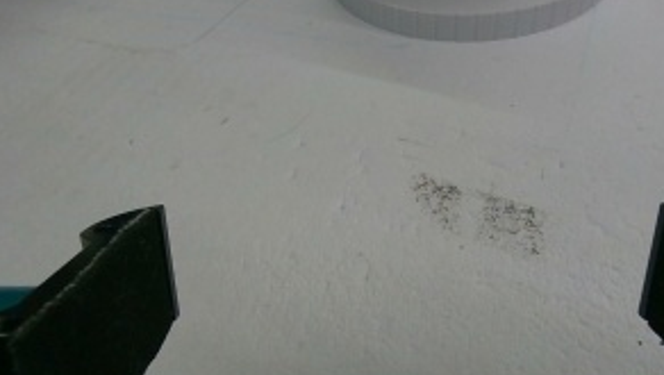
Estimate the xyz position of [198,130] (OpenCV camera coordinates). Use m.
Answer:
(-0.062, -0.026, 0.234)

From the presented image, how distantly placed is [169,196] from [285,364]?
0.092m

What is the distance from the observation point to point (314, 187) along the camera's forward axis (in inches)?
7.90

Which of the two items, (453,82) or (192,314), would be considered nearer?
(192,314)

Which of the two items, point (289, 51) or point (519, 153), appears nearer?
point (519, 153)

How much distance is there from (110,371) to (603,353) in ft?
0.438

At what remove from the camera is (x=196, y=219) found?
198 millimetres

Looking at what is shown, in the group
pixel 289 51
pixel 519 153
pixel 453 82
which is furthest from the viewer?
pixel 289 51

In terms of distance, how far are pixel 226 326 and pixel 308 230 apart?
0.045 meters

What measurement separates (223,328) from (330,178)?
7.3cm

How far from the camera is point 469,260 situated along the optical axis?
0.168m

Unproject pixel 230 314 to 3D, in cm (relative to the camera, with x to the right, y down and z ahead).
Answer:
(-3.4, 4.3, 16.7)

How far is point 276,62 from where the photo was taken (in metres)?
0.263

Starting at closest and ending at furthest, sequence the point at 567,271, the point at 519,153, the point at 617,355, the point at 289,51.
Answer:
1. the point at 617,355
2. the point at 567,271
3. the point at 519,153
4. the point at 289,51

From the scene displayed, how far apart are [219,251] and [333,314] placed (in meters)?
0.052

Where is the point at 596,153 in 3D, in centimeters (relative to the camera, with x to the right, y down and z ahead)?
(10.6, -1.4, 19.3)

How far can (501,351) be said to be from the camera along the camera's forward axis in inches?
5.74

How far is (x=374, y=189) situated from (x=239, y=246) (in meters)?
0.056

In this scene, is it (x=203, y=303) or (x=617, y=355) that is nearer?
(x=617, y=355)

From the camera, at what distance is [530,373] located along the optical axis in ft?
0.460

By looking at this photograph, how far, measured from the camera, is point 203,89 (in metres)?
0.256

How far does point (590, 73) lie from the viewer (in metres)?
0.225

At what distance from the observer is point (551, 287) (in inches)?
6.19
